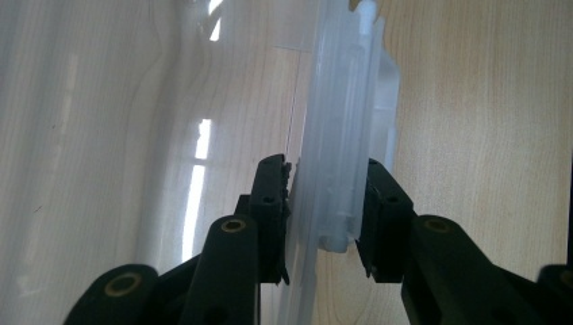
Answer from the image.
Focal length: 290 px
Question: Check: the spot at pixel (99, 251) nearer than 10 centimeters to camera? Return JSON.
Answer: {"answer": false}

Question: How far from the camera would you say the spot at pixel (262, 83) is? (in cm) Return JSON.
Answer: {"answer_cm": 16.8}

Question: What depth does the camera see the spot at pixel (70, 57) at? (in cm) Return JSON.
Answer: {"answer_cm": 16.4}

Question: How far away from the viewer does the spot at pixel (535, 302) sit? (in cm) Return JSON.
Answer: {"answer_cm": 5.7}

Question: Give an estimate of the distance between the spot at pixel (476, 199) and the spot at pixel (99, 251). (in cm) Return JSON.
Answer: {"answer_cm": 21.5}

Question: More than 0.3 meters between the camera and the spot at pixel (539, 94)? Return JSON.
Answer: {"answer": false}

